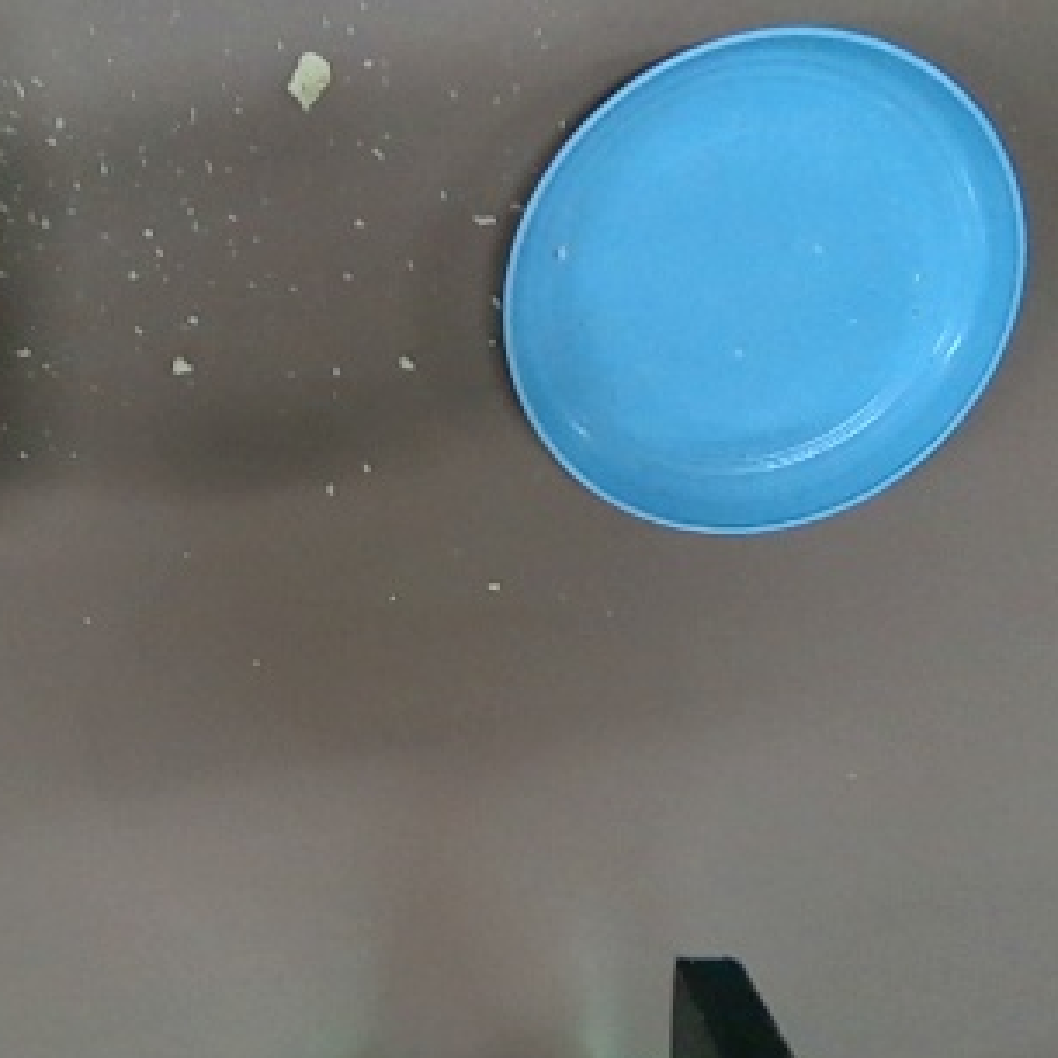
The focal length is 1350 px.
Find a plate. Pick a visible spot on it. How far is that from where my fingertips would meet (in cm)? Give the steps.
Where the fingertips would meet: at (284, 987), depth ≈ 16.4 cm
Plate: at (768, 258), depth ≈ 51.7 cm
Ahead = object depth - fingertip depth = 51.7 - 16.4 = 35.3 cm
Right of the fingertips ≈ 16.4 cm
Down from the fingertips ≈ -14.7 cm
Distance = √(ahead² + right² + down²) = √(35.3² + 16.4² + (-14.7)²) = 41.6 cm
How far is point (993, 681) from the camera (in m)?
0.610
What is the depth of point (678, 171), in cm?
50.1
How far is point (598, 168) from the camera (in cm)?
49.8
